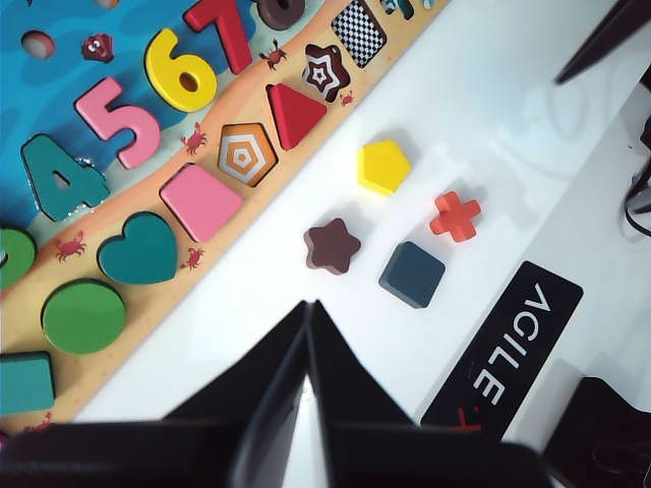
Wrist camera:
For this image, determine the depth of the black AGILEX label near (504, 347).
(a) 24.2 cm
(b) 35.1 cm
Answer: b
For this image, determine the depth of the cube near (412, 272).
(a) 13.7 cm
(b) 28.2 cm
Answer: b
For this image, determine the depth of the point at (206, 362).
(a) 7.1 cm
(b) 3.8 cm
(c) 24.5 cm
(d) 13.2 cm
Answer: c
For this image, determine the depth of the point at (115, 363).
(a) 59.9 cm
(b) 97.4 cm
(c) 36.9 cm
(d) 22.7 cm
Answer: d
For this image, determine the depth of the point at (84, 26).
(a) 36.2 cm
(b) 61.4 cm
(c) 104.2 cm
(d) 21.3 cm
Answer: d
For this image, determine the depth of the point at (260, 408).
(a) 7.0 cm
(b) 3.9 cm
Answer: a
